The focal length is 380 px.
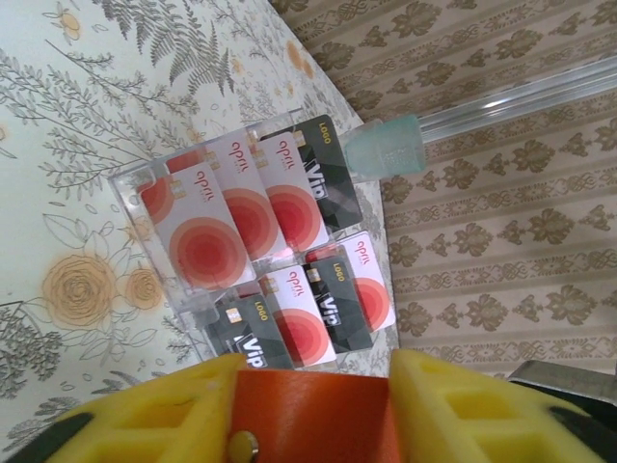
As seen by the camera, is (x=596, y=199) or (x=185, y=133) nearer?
(x=185, y=133)

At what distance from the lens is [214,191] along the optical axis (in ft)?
0.797

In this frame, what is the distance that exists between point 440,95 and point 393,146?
334 mm

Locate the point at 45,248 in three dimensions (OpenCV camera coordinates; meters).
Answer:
(-0.138, 0.008, 0.193)

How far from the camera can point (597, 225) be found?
2.096ft

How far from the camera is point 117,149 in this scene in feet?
0.796

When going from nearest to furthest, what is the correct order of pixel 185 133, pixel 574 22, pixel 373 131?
pixel 185 133
pixel 373 131
pixel 574 22

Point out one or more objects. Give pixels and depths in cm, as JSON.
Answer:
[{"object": "credit cards", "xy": [255, 217], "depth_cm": 25.9}, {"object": "card holder", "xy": [313, 420], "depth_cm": 8.5}]

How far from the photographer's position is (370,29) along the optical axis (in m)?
0.565

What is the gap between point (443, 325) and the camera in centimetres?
72.0

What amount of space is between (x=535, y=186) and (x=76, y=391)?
0.761 metres

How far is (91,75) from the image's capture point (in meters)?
0.236

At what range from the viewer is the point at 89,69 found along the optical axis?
0.771 ft

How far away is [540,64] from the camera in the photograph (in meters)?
0.665

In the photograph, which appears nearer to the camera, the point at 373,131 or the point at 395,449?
the point at 395,449

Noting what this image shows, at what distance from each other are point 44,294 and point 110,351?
4.9cm

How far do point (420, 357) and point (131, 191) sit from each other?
223 mm

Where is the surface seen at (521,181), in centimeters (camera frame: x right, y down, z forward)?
(40.1, -9.6, 71.4)
